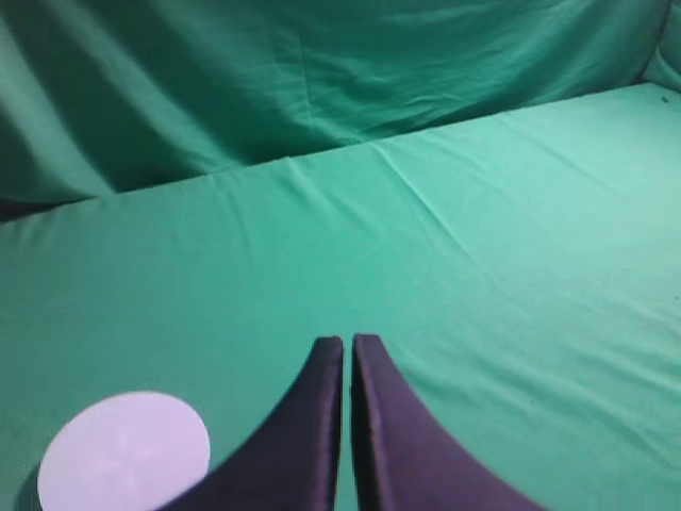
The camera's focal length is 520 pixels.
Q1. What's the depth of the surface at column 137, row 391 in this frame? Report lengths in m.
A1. 0.456 m

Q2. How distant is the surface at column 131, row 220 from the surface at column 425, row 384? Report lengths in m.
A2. 0.423 m

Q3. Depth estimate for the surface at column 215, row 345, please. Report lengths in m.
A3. 0.492 m

